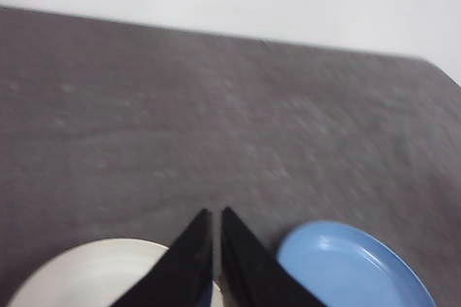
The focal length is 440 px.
> by how far is the white plate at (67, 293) above or below the gripper axis in the wrist cam image
0.214 meters down
> Left or right: where is the white plate relative to the jaws?
Left
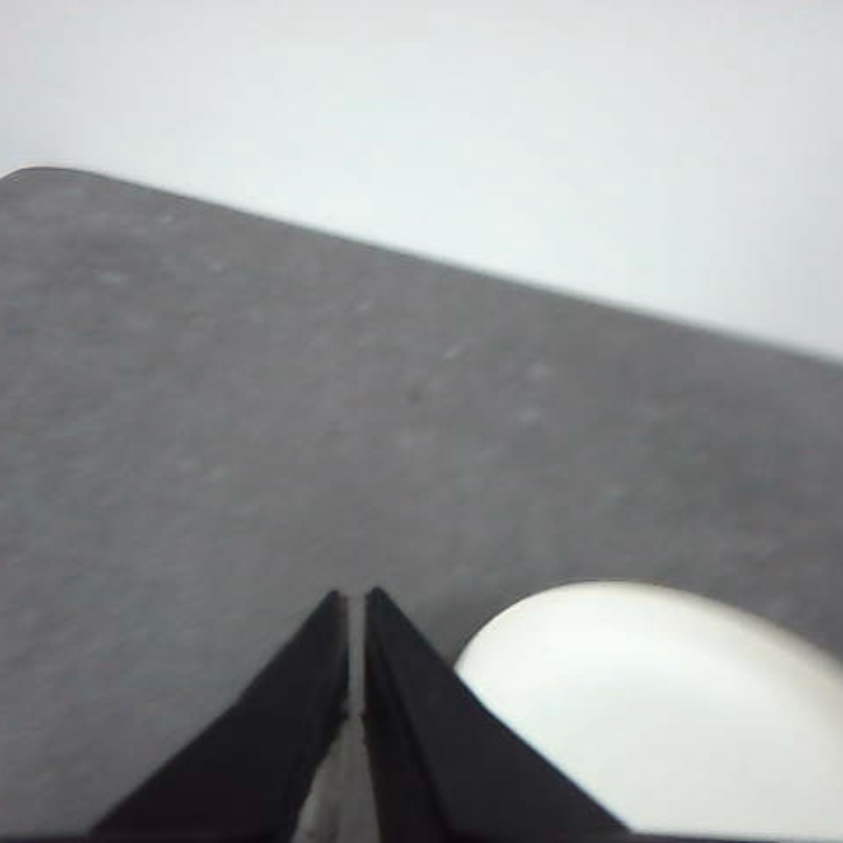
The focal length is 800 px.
> by how far is the white plate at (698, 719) above or below the gripper axis in the wrist cam image
0.154 meters down
> Left or right: where is the white plate relative to the jaws?
Right
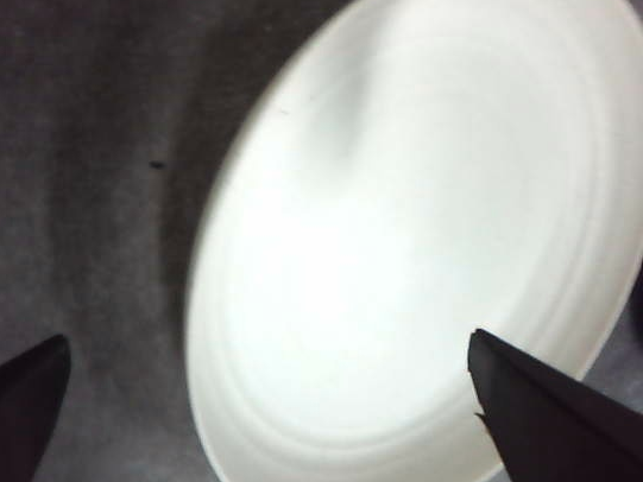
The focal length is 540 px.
> by how far is the white plate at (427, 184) above or below the gripper axis in the wrist cam image
0.014 meters up
> Left or right: where is the white plate relative to the jaws?
Right
